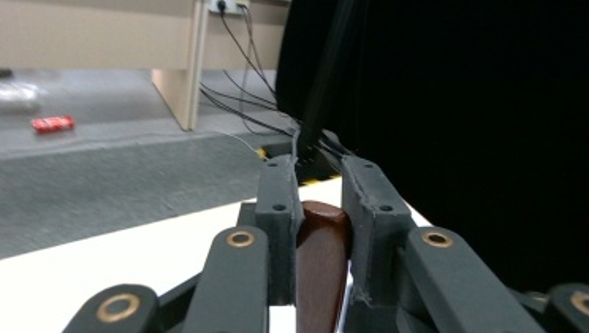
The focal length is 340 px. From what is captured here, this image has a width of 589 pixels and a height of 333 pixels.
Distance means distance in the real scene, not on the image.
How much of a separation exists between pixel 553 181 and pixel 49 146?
1.80 m

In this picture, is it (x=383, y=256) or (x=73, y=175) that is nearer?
(x=383, y=256)

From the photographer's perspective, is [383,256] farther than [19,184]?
No

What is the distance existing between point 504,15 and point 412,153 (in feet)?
1.74

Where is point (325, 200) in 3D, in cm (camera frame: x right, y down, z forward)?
(4.6, 5.0, 51.0)

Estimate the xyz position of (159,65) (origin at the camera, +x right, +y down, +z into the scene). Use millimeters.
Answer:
(-584, -435, 1462)

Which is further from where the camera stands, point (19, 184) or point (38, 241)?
point (19, 184)

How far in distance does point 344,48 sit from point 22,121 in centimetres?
142.2

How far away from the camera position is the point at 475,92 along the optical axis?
1096mm

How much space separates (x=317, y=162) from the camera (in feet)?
5.62

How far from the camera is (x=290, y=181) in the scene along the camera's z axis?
3.63 inches

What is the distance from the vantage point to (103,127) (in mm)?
1582

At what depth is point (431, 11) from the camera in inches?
44.64

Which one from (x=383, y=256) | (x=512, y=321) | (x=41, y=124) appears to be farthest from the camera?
(x=41, y=124)

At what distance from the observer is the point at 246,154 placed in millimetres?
1696

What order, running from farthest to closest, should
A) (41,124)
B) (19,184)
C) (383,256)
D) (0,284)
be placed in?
(41,124)
(19,184)
(0,284)
(383,256)

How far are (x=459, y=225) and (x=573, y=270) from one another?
1.074 ft

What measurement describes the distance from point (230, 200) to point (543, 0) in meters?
1.21

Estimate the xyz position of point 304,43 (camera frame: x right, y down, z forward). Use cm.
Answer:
(4.3, -51.5, 143.2)

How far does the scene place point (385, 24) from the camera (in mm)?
1252

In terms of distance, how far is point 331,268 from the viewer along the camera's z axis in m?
0.09

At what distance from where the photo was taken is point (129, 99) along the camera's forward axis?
6.040 feet

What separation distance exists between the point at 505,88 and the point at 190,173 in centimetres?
120.3
